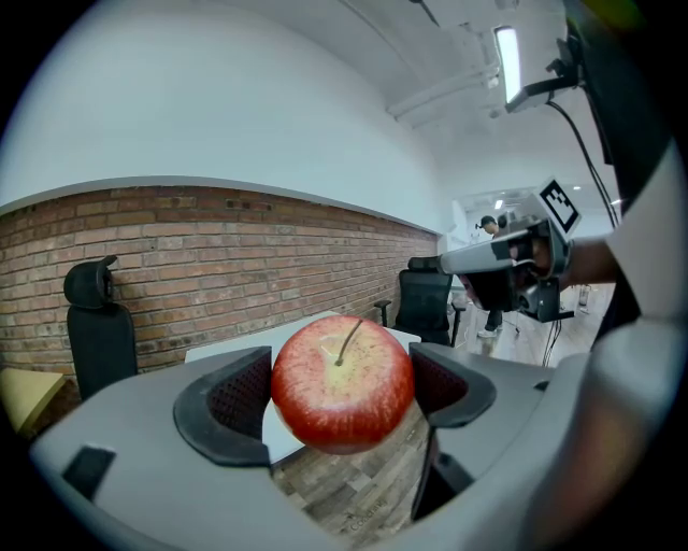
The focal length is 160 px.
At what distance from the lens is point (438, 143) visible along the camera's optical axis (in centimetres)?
248.7

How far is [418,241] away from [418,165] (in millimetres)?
1026

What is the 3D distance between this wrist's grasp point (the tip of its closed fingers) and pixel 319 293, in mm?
876

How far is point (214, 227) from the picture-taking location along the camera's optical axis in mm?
570

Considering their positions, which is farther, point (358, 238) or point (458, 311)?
point (358, 238)

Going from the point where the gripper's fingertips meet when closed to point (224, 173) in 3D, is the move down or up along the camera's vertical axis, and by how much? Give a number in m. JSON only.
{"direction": "up", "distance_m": 0.428}

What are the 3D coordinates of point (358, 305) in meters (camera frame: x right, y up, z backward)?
(0.113, -0.241, -1.215)

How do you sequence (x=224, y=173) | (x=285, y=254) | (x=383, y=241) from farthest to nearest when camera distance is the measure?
1. (x=383, y=241)
2. (x=285, y=254)
3. (x=224, y=173)

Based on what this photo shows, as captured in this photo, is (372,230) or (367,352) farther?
(372,230)

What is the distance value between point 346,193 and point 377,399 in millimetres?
1005

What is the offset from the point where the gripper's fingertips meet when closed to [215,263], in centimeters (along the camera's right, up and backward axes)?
(-55.1, 9.7, -47.3)

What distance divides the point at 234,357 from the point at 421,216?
2.087m

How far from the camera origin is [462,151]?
7.596ft

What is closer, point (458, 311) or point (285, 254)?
point (285, 254)

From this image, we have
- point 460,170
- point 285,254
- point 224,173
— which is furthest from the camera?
point 460,170

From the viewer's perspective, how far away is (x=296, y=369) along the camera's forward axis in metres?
0.079

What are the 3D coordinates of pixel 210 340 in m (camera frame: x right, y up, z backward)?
(-0.580, -0.292, -0.558)

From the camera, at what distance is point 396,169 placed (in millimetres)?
1342

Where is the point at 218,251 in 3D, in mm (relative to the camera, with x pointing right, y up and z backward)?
(-533, 95, -590)

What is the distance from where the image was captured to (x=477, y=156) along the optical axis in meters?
2.193

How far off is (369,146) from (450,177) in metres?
2.616

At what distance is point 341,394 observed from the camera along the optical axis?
6.9cm

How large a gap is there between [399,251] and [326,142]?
1226 mm

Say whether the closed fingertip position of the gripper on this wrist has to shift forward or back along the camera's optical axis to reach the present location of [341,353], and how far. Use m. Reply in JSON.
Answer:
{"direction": "back", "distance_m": 0.025}

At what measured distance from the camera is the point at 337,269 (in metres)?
1.061

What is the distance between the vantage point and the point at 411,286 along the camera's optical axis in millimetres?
1509

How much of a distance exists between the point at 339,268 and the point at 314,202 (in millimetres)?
444
